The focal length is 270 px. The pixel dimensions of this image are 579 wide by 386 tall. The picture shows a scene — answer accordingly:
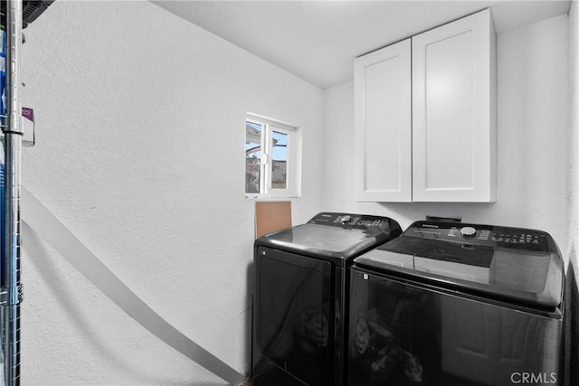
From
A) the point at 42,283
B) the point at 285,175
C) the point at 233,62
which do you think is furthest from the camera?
the point at 285,175

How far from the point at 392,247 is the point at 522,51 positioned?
134 cm

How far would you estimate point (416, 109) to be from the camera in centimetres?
156

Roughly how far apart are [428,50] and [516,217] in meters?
1.06

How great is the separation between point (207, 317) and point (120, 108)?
1.20 meters

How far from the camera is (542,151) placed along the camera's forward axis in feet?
4.70

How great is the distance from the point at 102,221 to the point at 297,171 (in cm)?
139

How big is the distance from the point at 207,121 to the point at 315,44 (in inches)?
32.6

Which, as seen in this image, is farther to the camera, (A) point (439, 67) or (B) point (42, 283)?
(A) point (439, 67)

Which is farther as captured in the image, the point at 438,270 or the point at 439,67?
the point at 439,67

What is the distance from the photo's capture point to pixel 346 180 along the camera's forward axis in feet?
7.37

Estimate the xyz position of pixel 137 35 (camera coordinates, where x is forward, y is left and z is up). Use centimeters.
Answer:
(129, 74, 76)

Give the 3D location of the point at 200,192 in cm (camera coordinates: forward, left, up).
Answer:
(153, 51, 1)

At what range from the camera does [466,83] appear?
1.40 metres

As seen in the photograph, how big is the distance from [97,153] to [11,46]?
0.64 meters

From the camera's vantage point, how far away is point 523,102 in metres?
1.48

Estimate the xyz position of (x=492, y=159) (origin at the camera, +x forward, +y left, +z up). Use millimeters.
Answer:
(1397, -1063, 175)

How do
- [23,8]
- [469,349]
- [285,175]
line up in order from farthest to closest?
[285,175]
[469,349]
[23,8]

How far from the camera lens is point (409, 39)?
1587 mm

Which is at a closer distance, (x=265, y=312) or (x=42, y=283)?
(x=42, y=283)

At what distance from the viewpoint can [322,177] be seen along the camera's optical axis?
2.39 m

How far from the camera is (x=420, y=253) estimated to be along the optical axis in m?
1.16

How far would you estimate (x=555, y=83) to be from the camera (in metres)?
1.40
